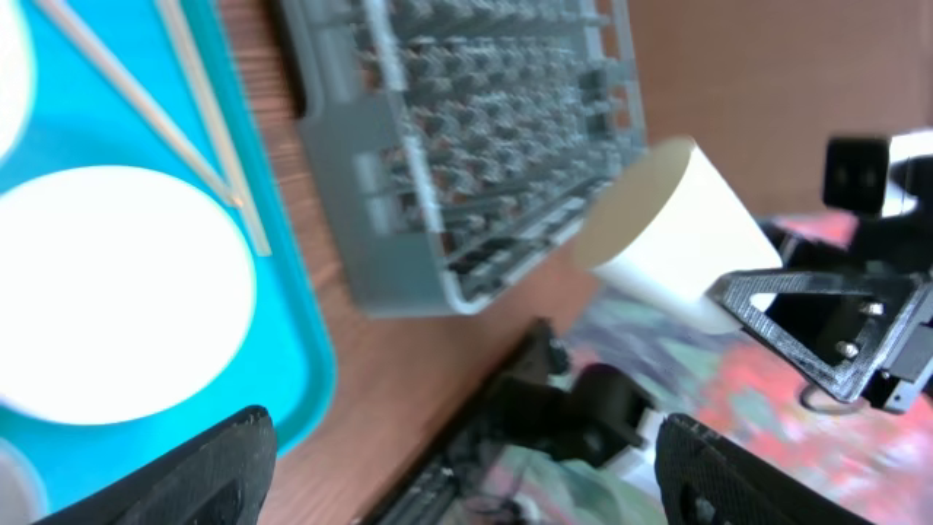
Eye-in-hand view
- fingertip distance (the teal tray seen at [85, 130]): 27.6 centimetres
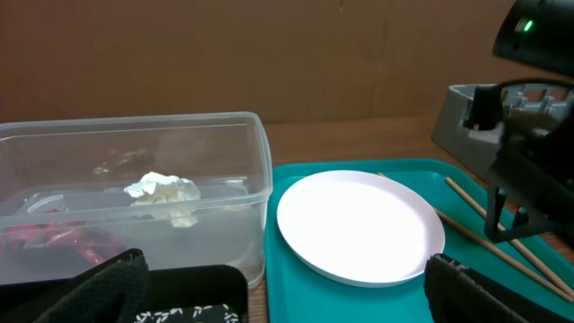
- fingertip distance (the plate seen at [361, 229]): 26.2 centimetres
